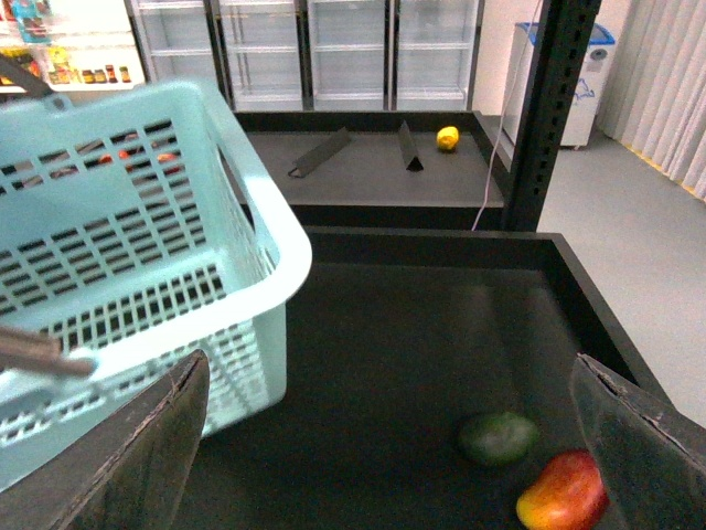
| farther item, the spot at pixel 248,402 vs the basket at pixel 255,211 | spot at pixel 248,402 |
| real distance the spot at pixel 515,493 to the basket at pixel 255,211 (centimetres) | 43.3 |
| distance from camera to the spot at pixel 159,237 (centimetres) | 44.2 |
| dist the spot at pixel 254,493 to the spot at pixel 140,214 (centimetres) | 32.7 |
| camera depth of the spot at pixel 49,129 (centimetres) | 35.6 |
